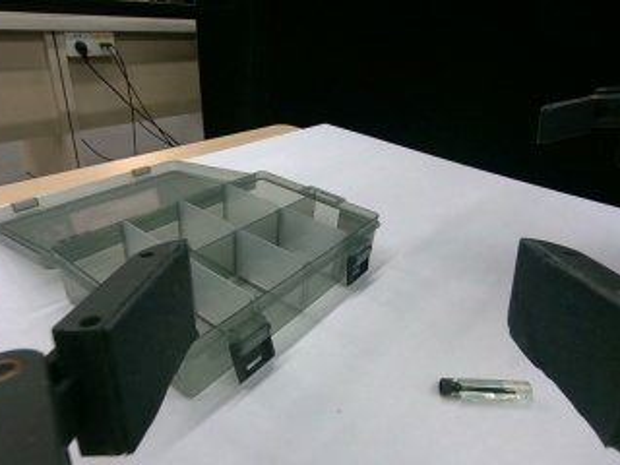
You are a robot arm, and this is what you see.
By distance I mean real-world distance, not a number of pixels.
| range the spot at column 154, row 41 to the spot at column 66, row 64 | 0.3 meters. |
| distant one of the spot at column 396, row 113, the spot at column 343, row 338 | The spot at column 396, row 113. |
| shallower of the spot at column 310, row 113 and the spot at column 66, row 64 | The spot at column 310, row 113. |
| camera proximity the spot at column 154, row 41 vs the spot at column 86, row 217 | The spot at column 86, row 217. |
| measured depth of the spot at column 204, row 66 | 1.5 meters. |
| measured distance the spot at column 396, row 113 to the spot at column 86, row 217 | 0.8 meters. |
